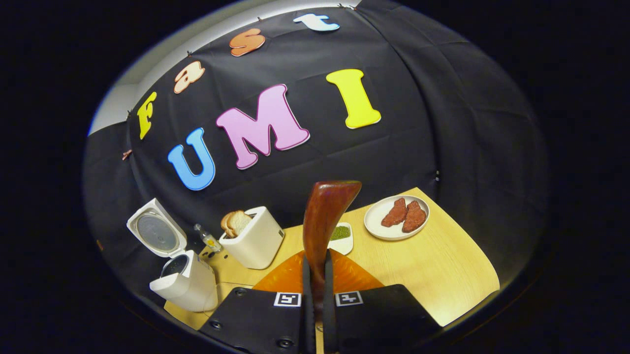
which of the spot at (249, 154) and the wooden spoon at (322, 221) does the camera see from farther away
Answer: The spot at (249, 154) sits farther back.
What is the distance between the camera and the spot at (404, 83)?
Answer: The depth is 50.5 cm.
What's the camera's distance to the spot at (385, 231)?
Answer: Around 37.7 cm.
Depth estimate for the spot at (414, 147), please.
Answer: Approximately 60.1 cm.
nearer the camera? the spot at (372, 274) or the spot at (420, 120)
Answer: The spot at (372, 274) is nearer.
If I'm looking through this camera, how far away is the spot at (212, 233)?
Answer: Somewhere near 74.8 cm.
dist the wooden spoon at (322, 221) to the spot at (385, 231)?
Answer: roughly 36.1 cm
